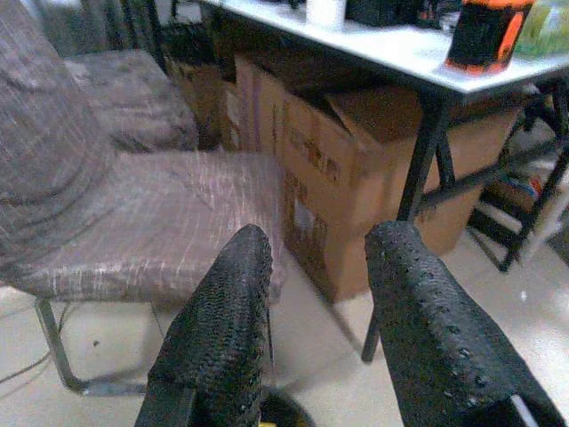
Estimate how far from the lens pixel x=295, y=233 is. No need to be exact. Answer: 108 centimeters or so.
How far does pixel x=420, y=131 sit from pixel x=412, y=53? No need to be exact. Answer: About 12 centimeters apart.
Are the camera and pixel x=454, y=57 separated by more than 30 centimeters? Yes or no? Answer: Yes
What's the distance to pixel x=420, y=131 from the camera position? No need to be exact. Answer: Maybe 54 centimeters.
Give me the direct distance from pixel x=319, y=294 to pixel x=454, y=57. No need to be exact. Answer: Just about 73 centimeters.
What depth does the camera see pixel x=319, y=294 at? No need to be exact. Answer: It's roughly 104 centimeters from the lens.
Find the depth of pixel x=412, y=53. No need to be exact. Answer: Roughly 54 centimeters from the viewpoint.
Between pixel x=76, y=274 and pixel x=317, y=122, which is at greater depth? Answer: I think pixel x=317, y=122.
